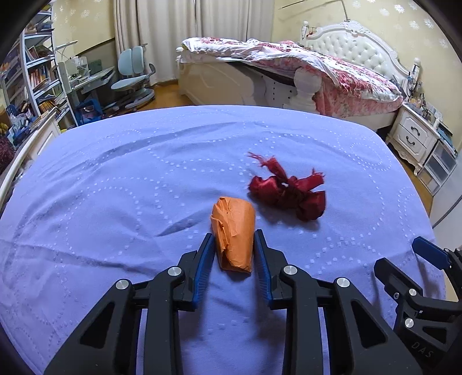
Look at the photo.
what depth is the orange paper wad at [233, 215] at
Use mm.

118 mm from the camera.

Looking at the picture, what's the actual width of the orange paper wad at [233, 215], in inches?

That'd be about 1.0 in.

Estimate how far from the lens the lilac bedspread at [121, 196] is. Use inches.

It's roughly 6.0 in from the lens.

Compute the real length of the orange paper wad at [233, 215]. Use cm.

My estimate is 5.0 cm.

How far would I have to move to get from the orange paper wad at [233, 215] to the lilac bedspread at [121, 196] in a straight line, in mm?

About 118 mm, straight-line.

